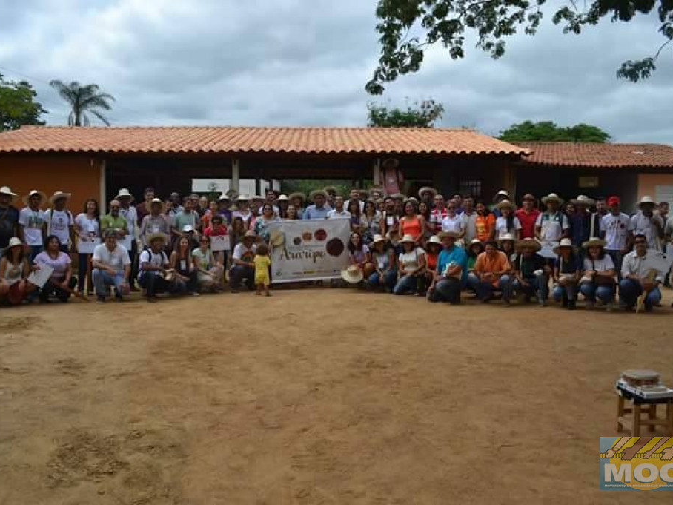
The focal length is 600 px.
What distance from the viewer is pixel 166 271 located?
897 centimetres

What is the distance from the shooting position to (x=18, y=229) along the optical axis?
843 centimetres

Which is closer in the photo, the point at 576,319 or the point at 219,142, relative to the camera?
the point at 576,319

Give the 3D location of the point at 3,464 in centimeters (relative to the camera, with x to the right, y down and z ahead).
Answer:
(-184, 117, 325)

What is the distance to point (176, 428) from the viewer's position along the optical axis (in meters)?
3.81

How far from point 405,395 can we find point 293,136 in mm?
11679

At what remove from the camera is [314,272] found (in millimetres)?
10182

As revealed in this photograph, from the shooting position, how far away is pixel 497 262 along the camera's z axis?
865 centimetres

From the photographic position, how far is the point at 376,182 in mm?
13561

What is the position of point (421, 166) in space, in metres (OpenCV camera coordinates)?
(2.19, -2.22, 15.46)

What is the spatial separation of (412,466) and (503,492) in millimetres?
505

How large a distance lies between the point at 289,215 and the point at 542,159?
10.0 m

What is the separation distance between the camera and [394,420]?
3976 mm

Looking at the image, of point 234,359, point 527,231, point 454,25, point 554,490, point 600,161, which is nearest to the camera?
point 554,490

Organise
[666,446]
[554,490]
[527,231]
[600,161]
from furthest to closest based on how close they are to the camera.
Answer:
[600,161] → [527,231] → [666,446] → [554,490]

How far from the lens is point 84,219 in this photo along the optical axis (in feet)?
29.6

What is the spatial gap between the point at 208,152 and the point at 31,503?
1065cm

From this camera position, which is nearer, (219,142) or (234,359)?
(234,359)

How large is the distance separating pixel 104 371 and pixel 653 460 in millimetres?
4097

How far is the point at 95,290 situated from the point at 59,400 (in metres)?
4.64

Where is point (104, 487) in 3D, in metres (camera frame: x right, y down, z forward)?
(-1.19, 1.21, 3.05)

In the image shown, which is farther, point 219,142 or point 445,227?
point 219,142

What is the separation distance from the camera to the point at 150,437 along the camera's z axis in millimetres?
3656
